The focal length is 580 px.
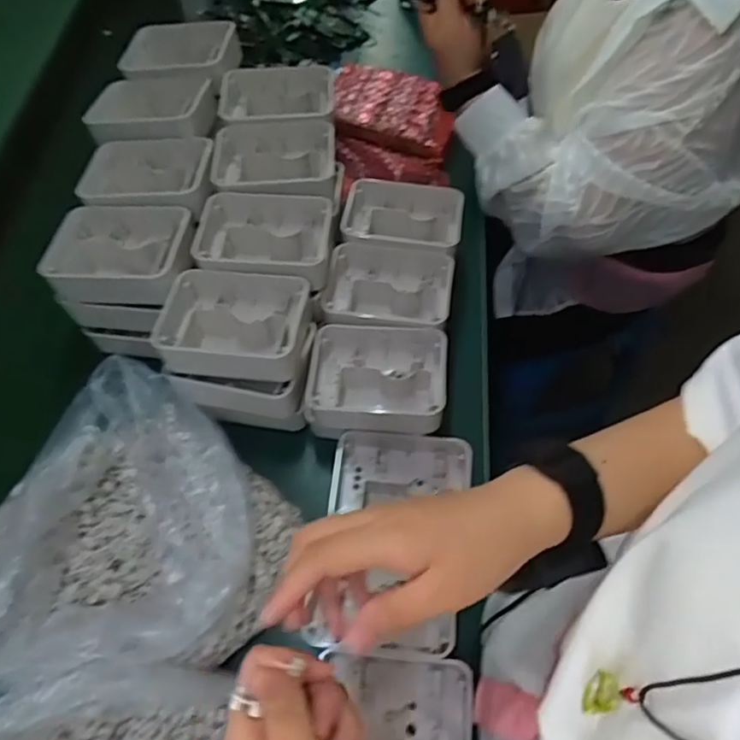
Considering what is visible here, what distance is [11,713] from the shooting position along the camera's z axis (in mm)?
375

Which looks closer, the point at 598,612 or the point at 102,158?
the point at 598,612

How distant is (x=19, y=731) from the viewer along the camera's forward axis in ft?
1.215

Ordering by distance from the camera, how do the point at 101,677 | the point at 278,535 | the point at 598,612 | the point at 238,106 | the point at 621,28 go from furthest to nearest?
1. the point at 238,106
2. the point at 621,28
3. the point at 278,535
4. the point at 101,677
5. the point at 598,612

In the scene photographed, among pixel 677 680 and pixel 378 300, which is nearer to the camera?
pixel 677 680

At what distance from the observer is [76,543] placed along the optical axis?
52.4cm

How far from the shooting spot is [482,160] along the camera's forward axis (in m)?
0.693

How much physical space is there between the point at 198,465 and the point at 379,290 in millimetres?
251

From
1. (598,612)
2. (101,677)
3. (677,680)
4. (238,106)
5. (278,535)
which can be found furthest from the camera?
(238,106)

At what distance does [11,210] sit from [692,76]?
109.1 cm

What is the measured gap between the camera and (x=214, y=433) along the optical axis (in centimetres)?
54.3

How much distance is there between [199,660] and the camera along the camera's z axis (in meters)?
0.459

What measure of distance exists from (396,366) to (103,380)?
0.932ft

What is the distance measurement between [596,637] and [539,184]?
0.536 meters

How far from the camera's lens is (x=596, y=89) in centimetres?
61.7

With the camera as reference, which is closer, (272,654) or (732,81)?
(272,654)

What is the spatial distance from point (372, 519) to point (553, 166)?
0.522 m

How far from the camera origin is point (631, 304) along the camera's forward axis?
2.769ft

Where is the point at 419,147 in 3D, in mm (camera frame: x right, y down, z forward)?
(66, -297, 779)

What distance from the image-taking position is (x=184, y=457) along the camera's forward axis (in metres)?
0.514

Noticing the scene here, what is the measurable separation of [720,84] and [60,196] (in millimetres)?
1089

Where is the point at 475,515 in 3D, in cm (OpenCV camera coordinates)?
(5.1, 7.0, 27.7)

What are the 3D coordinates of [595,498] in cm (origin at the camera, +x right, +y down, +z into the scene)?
(11.6, 6.6, 29.5)
